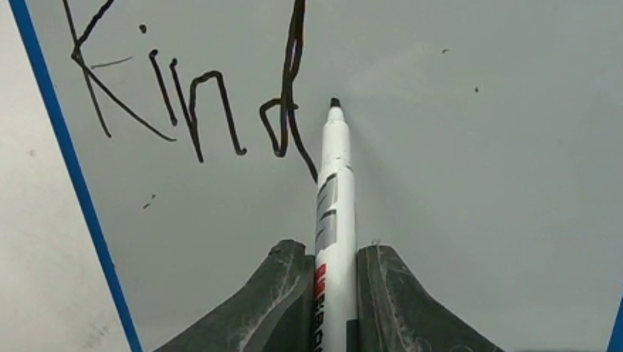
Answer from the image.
Question: What's the range from the camera to point (4, 295), in mm? A rough figure will do. Just the number.
Answer: 428

Question: which is nearer, point (23, 155) or point (541, 198)
Answer: point (541, 198)

Question: Range to point (310, 213), in mm? A rough figure will do. Just the number.
Answer: 221

Question: Say the depth of point (161, 63). Measure in mm. A rough figure will do. Just the number.
Answer: 206

Question: What's the camera's distance to point (61, 301), in mm? A rough figure will do. Just the number.
Answer: 417

Question: How far away does point (185, 146) sit from the point where this was shot, in mm? A rough figure will do. Just the number.
Answer: 222

